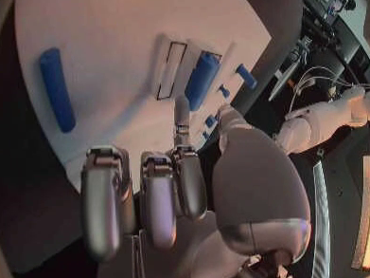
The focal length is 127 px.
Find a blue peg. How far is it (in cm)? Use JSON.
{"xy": [203, 79], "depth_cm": 13.6}
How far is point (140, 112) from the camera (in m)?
0.140
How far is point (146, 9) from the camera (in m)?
0.070
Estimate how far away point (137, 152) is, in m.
0.187
